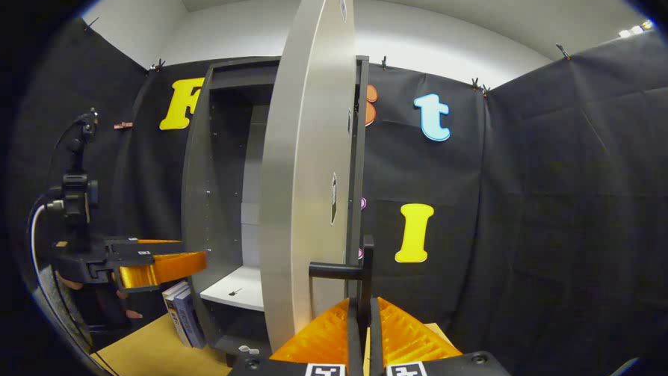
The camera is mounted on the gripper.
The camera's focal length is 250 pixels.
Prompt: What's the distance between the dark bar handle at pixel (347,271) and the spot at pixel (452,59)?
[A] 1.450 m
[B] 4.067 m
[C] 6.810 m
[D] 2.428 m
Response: A

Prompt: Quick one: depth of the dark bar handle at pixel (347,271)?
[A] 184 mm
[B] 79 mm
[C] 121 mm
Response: C

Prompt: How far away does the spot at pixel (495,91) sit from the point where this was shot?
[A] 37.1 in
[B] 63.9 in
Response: A

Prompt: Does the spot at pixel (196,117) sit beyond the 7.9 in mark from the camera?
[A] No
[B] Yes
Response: B

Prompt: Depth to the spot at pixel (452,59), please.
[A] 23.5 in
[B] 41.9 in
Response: B

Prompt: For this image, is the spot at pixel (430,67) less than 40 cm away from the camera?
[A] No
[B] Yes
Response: A

